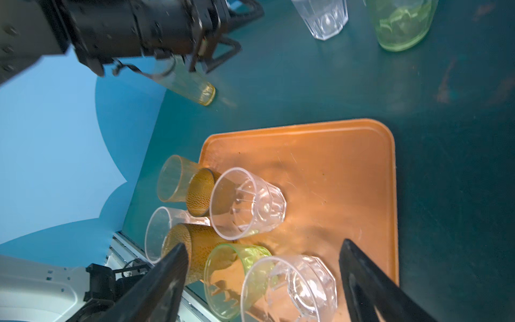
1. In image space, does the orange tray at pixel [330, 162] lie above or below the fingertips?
Above
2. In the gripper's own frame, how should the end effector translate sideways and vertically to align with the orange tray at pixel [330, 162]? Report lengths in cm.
Right by 10.7 centimeters, down by 5.0 centimeters
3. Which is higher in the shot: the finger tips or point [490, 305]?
The finger tips
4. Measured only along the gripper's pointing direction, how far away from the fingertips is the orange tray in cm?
Approx. 16.5 centimeters
